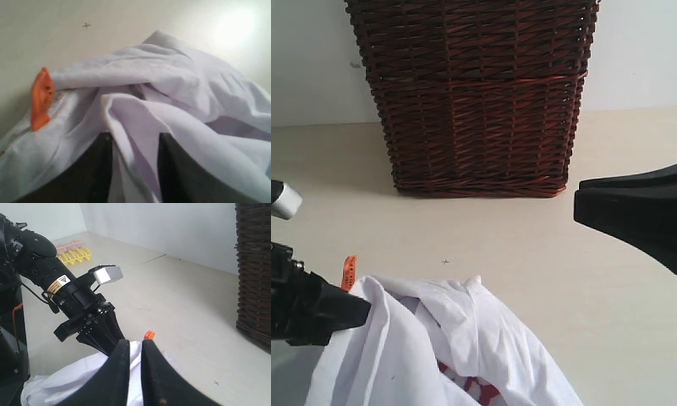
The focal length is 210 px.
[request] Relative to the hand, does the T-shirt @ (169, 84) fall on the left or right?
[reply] Right
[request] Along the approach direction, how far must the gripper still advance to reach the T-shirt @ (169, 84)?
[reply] Roughly 0.075 metres
